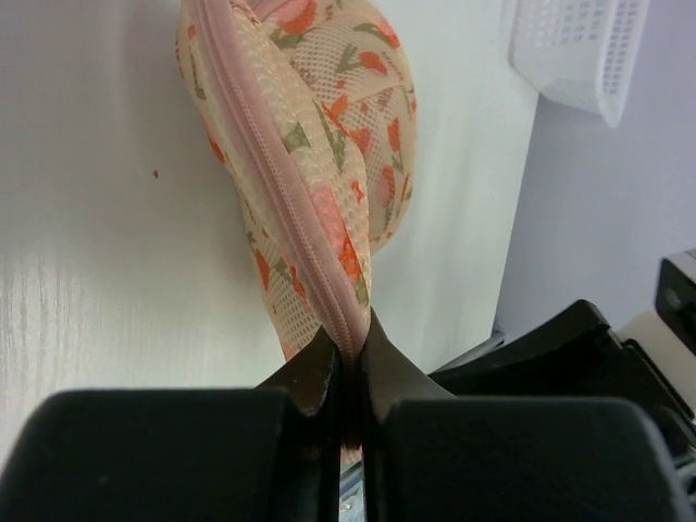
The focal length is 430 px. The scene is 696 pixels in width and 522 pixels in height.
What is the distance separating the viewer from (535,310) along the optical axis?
70.1 cm

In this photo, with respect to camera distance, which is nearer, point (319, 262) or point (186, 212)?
point (319, 262)

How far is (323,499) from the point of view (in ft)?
0.217

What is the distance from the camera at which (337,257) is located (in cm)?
10.4

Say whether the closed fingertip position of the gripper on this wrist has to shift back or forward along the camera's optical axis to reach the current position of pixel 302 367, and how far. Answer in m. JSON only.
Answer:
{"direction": "back", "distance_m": 0.058}

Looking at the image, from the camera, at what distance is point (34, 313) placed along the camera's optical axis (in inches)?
6.65

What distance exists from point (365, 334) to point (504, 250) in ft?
1.873

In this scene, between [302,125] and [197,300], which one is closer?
[302,125]

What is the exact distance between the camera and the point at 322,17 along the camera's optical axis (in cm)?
22.3

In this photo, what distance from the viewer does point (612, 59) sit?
59.1 centimetres

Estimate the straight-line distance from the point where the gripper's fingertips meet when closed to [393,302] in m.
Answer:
0.256

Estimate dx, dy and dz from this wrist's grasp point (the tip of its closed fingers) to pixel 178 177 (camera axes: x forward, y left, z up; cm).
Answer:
(5.6, 8.3, 6.0)

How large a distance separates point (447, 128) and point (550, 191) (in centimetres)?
33.9

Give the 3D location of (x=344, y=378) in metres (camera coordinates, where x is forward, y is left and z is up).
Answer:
(0.089, 0.002, -0.024)

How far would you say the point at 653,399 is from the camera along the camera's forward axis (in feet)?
0.645

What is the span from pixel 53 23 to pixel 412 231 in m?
0.302

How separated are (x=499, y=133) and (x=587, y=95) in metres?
0.101

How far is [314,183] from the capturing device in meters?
0.102

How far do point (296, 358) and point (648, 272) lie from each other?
66.4cm

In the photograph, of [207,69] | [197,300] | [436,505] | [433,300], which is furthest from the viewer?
[433,300]

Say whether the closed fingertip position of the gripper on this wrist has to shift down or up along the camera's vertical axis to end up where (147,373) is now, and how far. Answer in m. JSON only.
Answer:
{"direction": "down", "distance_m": 0.037}

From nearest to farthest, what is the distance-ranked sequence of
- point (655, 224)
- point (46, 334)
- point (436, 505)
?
point (436, 505), point (46, 334), point (655, 224)

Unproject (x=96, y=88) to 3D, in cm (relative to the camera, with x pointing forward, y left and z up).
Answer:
(16.9, 10.3, 7.0)

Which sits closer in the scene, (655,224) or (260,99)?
(260,99)

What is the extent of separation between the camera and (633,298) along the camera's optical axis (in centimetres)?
61.5

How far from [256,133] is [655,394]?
211 millimetres

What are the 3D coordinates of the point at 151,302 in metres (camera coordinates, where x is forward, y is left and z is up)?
(0.208, 0.099, -0.019)
